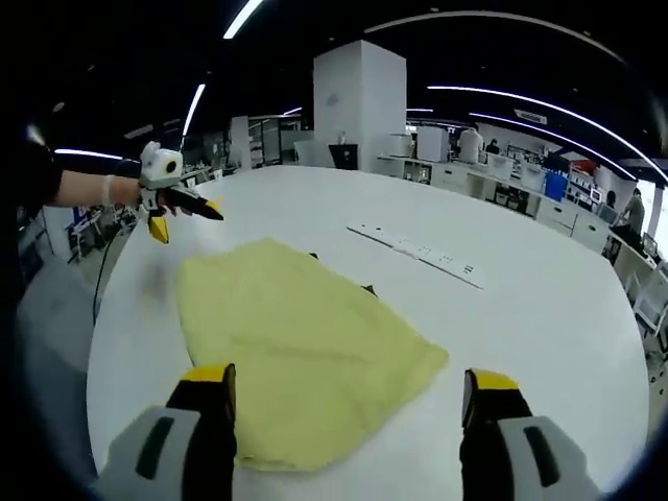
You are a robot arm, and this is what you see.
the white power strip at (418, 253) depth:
37 centimeters.
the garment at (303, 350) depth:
19 centimeters.
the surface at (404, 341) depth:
20 centimeters.
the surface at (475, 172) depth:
170 centimeters.
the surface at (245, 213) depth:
57 centimeters.
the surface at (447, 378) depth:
17 centimeters.
